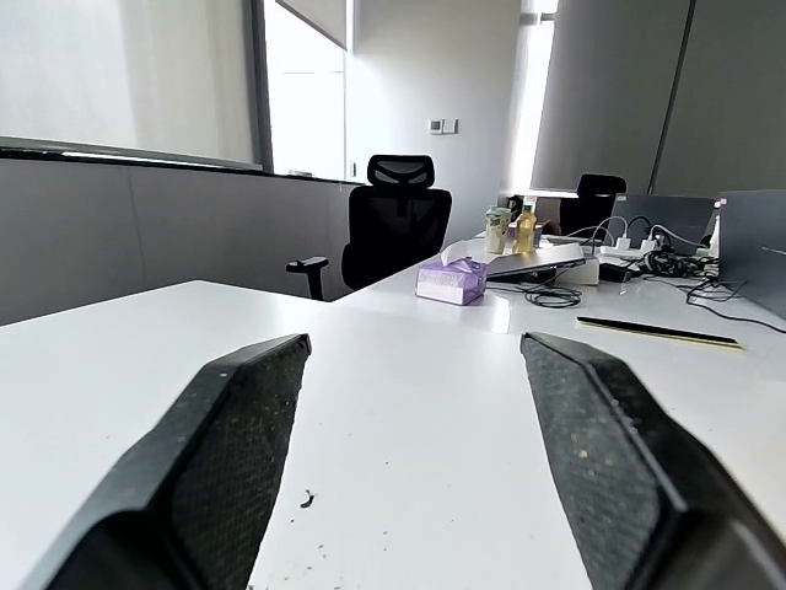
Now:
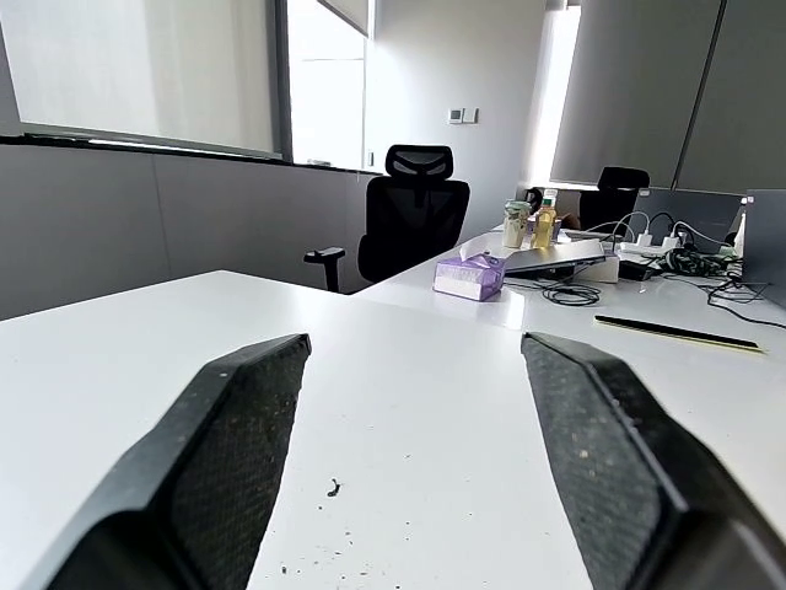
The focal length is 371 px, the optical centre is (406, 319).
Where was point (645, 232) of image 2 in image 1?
[623, 236]
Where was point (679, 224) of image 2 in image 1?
[656, 227]
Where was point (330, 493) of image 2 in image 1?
[304, 505]
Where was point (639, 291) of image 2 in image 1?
[619, 293]
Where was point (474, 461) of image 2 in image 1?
[458, 465]
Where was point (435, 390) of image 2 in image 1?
[418, 394]
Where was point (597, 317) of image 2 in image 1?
[579, 318]
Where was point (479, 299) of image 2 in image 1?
[462, 303]
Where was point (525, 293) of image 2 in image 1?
[507, 296]
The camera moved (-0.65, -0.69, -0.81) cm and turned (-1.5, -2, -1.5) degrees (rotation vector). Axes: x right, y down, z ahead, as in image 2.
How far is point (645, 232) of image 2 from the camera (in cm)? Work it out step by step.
Match in image 1: (623, 236)
Lens distortion: small
With the camera's turn undone = (623, 236) rotated by (1.5, 2, 1.5) degrees = (644, 230)
Disparity in y = 230 - 232 = -2 px, too small to triangulate
Estimated depth: about 125.2 cm
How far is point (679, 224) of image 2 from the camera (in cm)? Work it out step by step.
Match in image 1: (656, 227)
Lens distortion: small
With the camera's turn undone = (656, 227) rotated by (1.5, 2, 1.5) degrees = (680, 221)
Disparity in y = 221 - 224 = -3 px, too small to triangulate
Estimated depth: about 121.5 cm
